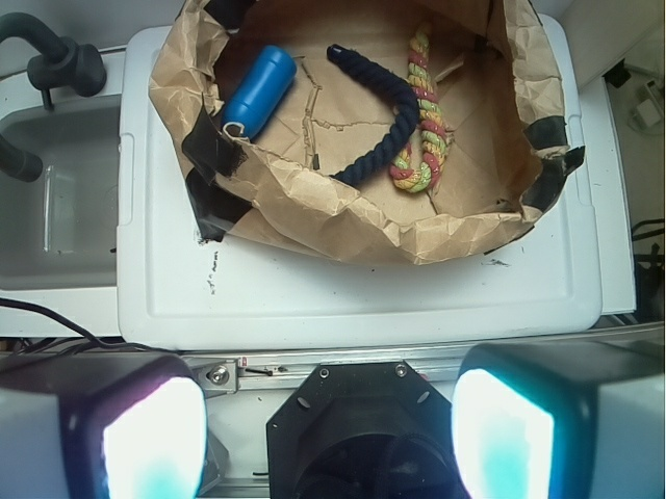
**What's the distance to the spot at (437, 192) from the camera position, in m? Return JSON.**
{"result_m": 0.259}

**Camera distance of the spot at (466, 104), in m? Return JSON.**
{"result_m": 0.264}

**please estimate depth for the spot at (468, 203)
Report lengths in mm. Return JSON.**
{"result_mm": 259}

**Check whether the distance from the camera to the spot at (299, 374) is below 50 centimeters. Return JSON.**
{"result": true}

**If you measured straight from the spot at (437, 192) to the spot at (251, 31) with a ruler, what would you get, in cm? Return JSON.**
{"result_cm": 19.8}

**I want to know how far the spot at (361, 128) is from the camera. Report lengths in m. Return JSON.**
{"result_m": 0.265}

